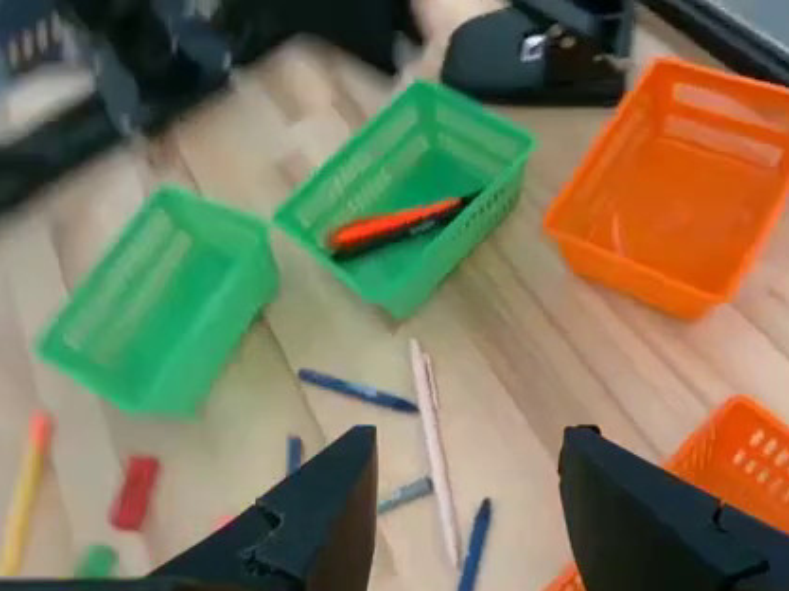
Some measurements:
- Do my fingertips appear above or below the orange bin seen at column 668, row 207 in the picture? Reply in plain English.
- In the picture, the fingertips are below the orange bin seen at column 668, row 207.
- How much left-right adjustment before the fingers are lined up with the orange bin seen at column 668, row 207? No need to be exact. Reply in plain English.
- 6 in right or so.
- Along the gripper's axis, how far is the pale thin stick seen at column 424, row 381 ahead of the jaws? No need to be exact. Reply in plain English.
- The pale thin stick seen at column 424, row 381: 11 in.
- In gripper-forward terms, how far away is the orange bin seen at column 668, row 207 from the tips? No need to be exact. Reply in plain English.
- It's 13 in.
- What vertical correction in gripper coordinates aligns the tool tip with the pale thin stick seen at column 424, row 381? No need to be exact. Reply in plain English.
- It's 4 in down.
